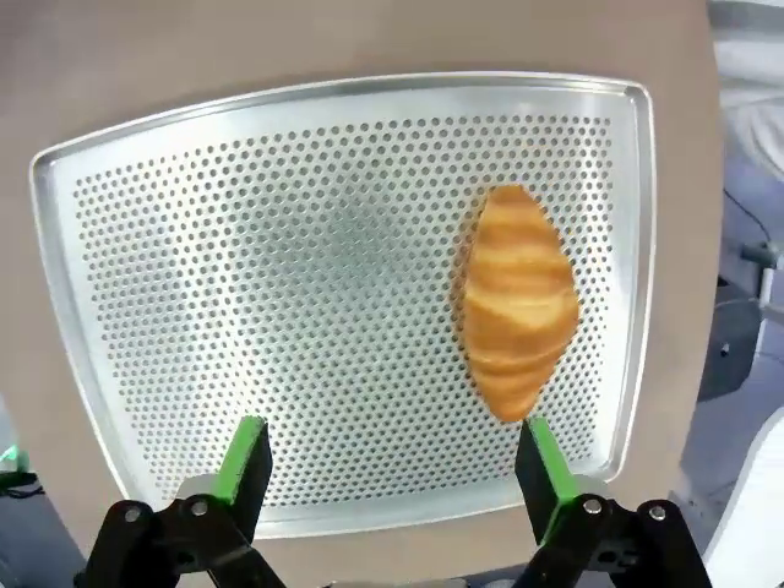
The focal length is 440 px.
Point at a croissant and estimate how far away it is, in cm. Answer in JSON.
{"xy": [518, 301], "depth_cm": 22.5}
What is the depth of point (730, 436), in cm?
148.9
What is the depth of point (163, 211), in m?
0.239
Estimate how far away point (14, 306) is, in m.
0.245
